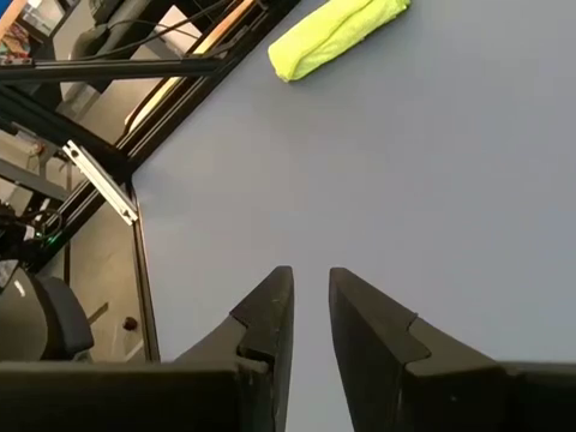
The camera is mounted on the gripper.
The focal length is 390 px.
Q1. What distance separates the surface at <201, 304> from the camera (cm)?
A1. around 45.9 centimetres

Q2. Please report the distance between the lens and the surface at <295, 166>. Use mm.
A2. around 474 millimetres

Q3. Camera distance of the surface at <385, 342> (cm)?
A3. around 6.5 centimetres

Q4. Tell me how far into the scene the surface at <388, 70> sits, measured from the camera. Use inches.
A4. around 18.0 inches

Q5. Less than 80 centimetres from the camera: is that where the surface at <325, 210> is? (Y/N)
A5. Y

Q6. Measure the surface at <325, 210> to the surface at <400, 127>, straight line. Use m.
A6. around 0.113 metres

